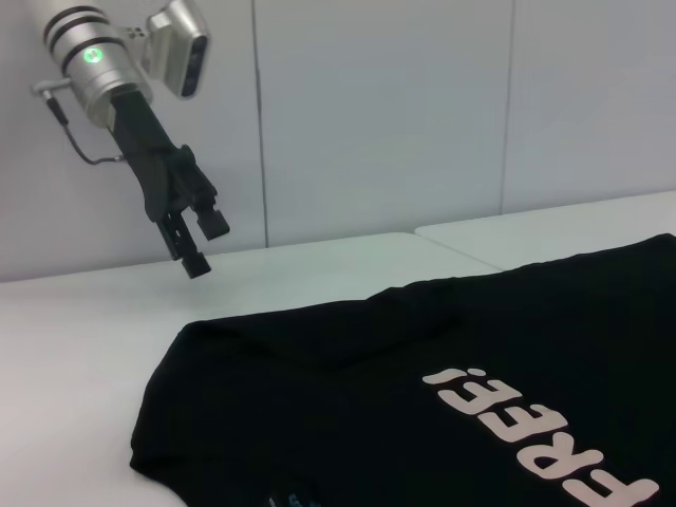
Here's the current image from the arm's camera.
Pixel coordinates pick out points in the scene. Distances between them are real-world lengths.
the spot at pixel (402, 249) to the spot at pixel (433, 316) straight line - 24.8 cm.
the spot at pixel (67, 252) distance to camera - 75.3 cm.
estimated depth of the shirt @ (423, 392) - 45.9 cm.
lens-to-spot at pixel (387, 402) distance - 44.4 cm.
